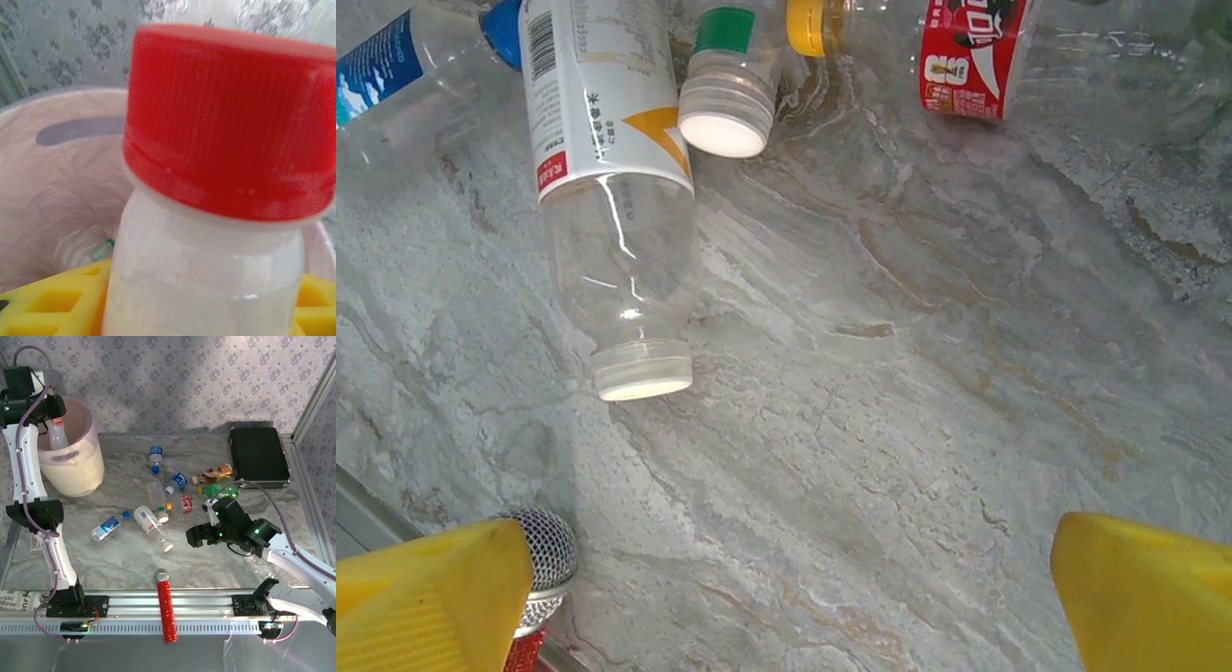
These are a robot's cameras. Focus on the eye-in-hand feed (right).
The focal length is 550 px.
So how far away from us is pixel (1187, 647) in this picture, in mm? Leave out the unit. 64
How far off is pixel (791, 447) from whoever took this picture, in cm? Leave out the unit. 23.7
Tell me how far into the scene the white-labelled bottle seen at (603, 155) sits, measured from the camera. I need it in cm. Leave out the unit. 21.2
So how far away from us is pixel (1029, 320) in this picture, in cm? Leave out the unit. 21.5
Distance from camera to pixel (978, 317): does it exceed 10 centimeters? Yes
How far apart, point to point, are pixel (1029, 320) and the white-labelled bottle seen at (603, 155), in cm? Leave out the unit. 18.0
